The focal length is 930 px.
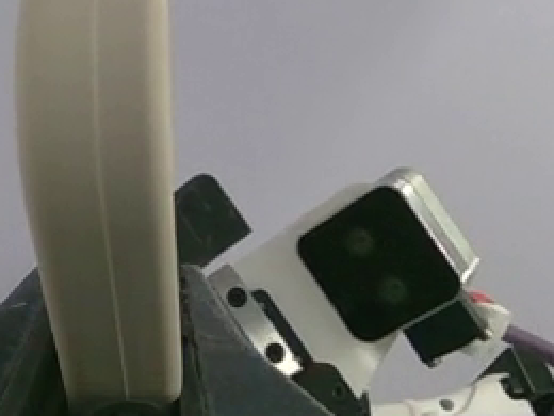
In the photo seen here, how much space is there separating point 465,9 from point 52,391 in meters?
0.829

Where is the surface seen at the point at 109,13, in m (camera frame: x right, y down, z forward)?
(-0.013, -0.015, 0.072)

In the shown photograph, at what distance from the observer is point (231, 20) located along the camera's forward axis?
843 mm

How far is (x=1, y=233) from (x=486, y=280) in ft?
1.496

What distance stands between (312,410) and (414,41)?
809 millimetres

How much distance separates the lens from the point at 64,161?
0.235 feet

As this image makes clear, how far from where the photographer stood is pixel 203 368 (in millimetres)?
97

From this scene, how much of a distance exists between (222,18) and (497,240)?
1.081ft

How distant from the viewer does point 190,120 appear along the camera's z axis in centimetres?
84.3

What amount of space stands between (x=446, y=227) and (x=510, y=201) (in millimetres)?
620

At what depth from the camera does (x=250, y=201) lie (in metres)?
0.858

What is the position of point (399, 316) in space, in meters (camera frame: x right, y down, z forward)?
(0.037, 0.034, 0.298)

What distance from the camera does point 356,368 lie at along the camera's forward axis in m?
0.305

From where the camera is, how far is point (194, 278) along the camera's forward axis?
13.1 cm

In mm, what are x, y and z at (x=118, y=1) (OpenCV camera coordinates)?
(-13, -17, 73)

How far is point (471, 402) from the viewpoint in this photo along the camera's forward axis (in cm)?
48.2

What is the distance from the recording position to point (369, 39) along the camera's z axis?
86.3 centimetres
